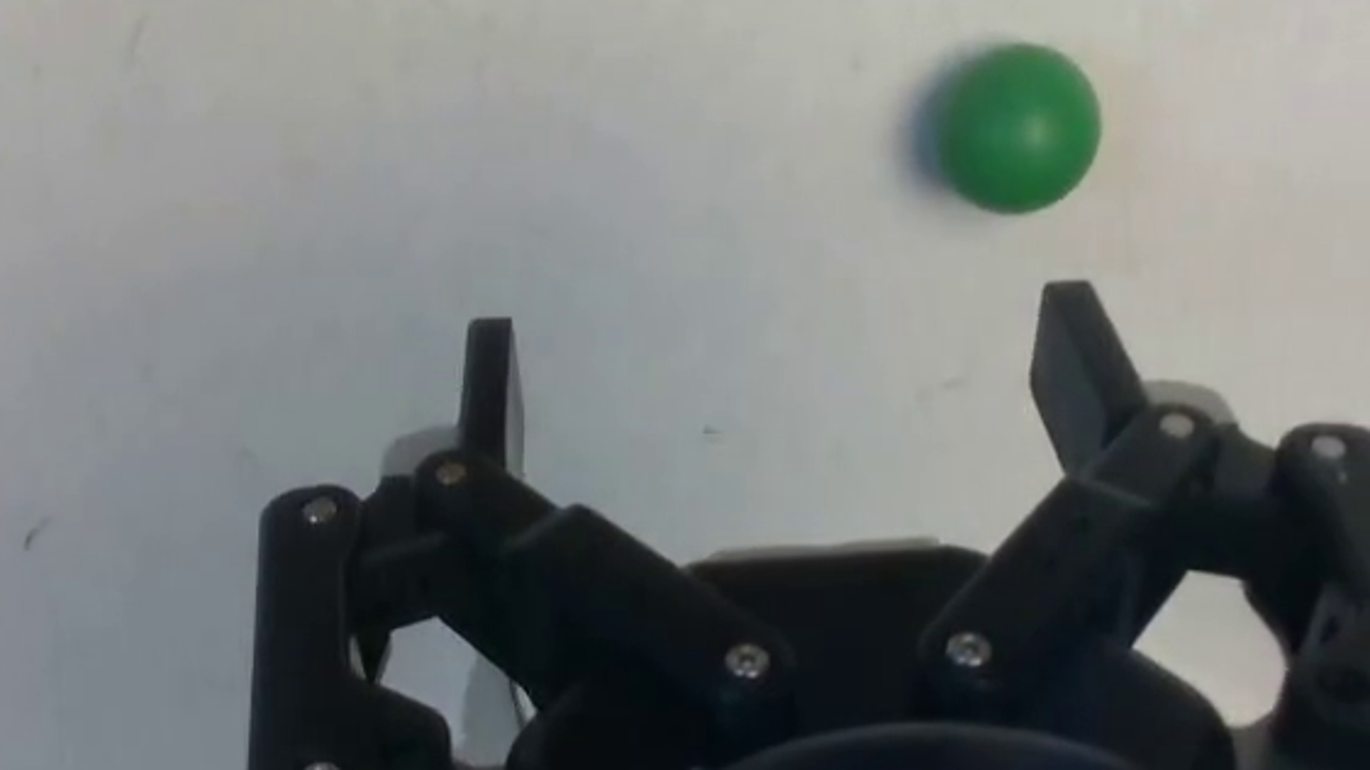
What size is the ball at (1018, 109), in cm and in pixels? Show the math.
Physical span ≈ 4.2 cm
Edge pixels: (1018, 45), (1018, 210)
Apparent span = 210 - 45 = 165 px
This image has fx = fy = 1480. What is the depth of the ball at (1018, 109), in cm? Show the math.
Depth = focal length × physical span / apparent span = 1480 × 4.2 / 165 = 37.7 cm
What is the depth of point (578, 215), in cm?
43.4
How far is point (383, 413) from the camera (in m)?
0.473
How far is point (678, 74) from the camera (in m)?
0.410
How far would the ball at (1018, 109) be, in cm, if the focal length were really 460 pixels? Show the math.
Depth = focal length × physical span / apparent span = 460 × 4.2 / 165 = 11.7 cm
